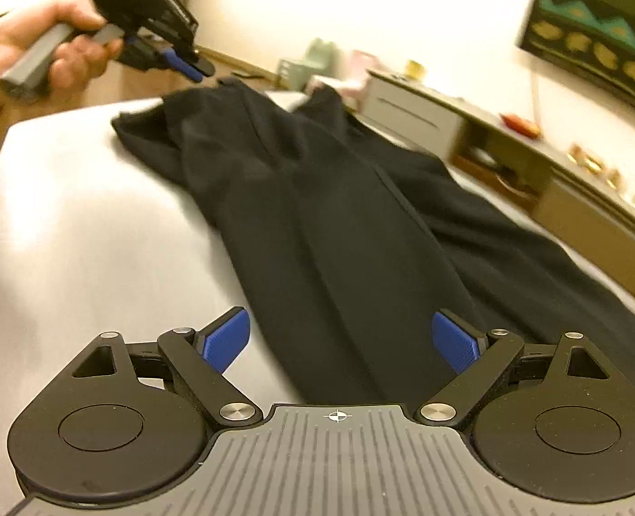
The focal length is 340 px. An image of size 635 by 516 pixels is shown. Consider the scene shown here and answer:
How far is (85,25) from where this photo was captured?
19.3 cm

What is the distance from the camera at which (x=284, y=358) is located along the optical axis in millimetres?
226

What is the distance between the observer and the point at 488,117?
140.0 cm

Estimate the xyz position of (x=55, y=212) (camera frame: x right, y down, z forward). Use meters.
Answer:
(-0.288, -0.044, 0.290)

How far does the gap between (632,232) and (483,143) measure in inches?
34.64

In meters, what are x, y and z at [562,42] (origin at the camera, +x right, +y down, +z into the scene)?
(1.087, -0.960, 1.000)

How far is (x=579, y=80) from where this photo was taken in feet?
3.53

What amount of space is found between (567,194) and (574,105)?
0.54m

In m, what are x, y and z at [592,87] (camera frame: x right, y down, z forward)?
(1.259, -0.774, 1.037)

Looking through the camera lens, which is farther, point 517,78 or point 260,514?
point 517,78

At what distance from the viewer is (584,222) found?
3.315 feet

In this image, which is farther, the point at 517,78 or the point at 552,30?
the point at 517,78

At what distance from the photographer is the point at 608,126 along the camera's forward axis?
104.3 cm

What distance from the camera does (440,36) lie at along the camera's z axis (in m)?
1.56

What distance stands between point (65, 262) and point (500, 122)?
1736 mm

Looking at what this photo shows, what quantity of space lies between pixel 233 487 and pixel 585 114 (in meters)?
1.79

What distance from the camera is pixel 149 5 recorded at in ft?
0.70

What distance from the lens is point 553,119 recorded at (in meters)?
1.26

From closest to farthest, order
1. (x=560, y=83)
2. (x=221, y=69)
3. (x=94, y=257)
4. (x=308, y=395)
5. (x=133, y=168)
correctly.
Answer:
1. (x=308, y=395)
2. (x=94, y=257)
3. (x=133, y=168)
4. (x=560, y=83)
5. (x=221, y=69)

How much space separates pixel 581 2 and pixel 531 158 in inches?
33.47

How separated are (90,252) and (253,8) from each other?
3507 mm

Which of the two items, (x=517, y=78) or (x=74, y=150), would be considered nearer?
(x=74, y=150)

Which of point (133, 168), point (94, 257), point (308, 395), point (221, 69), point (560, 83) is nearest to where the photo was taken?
point (308, 395)
